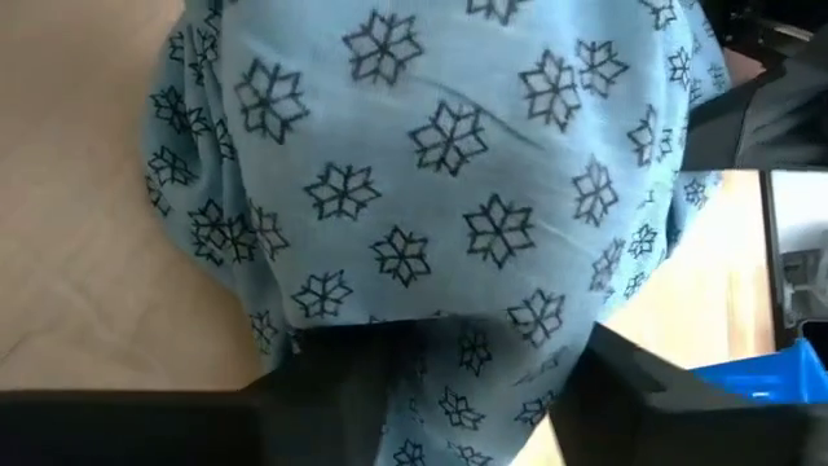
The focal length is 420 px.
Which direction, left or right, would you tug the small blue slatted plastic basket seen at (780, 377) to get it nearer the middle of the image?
left
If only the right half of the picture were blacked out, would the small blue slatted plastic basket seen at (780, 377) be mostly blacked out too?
yes
